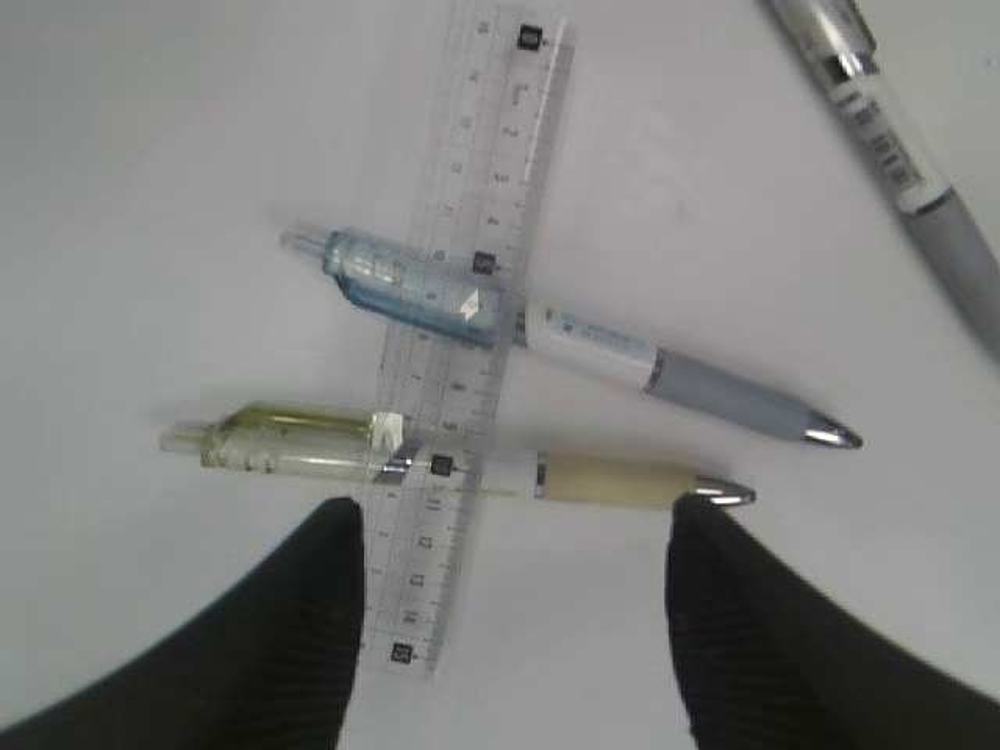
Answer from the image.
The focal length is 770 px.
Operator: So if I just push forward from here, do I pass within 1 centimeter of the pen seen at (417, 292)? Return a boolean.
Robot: false
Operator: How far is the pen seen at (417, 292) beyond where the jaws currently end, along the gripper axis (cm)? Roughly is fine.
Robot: 8 centimeters
